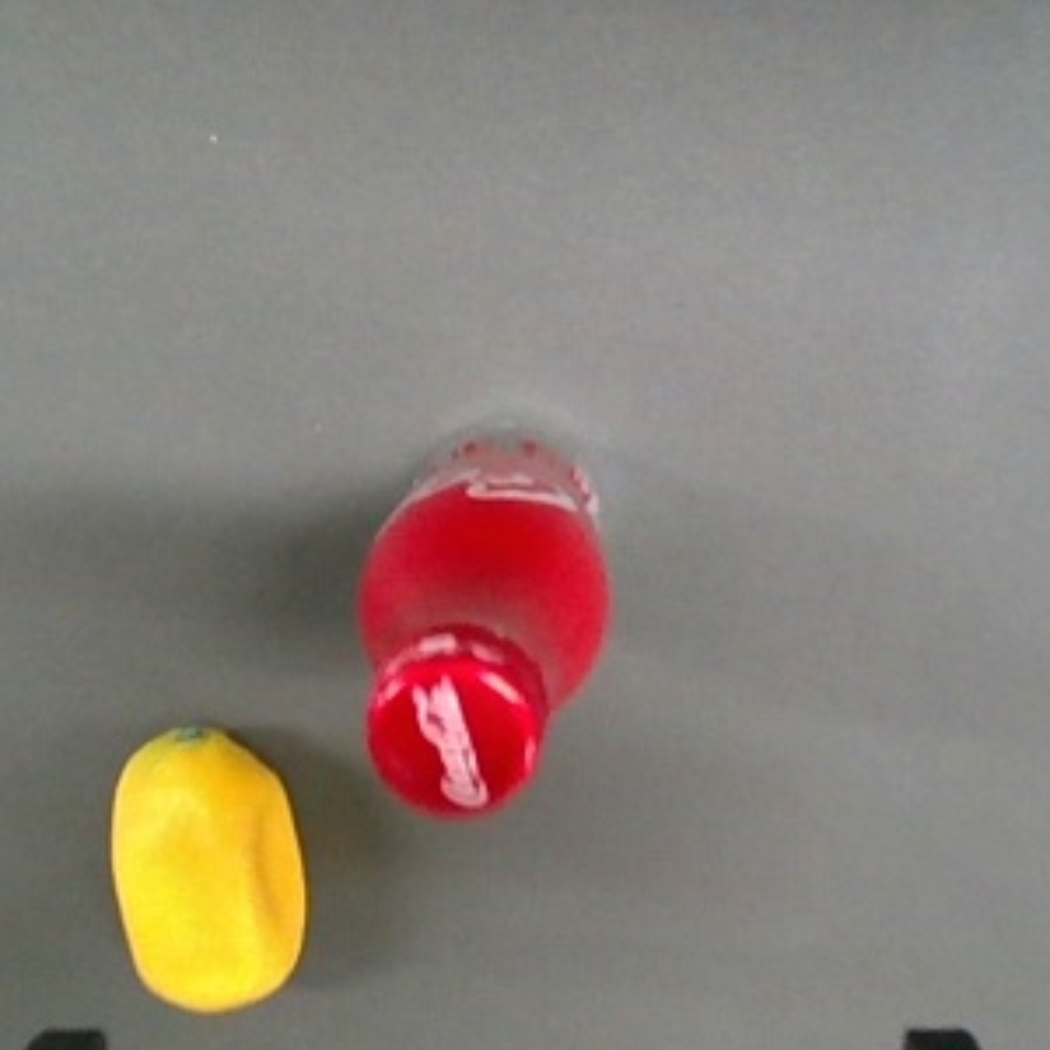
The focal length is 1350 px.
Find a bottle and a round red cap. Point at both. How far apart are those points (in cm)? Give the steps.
Bottle: at (484, 593), depth ~ 22.9 cm
Round red cap: at (456, 715), depth ~ 20.0 cm
Offset across the image ~ 1.8 cm
Depth offset = 22.9 - 20.0 = 2.9 cm
Total distance = sqrt(offset across the image**2 + depth offset**2) = sqrt(1.8**2 + 2.9**2) = 3.4 cm
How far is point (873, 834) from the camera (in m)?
0.400
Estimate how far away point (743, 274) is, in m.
0.358
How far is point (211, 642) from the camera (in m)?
0.381
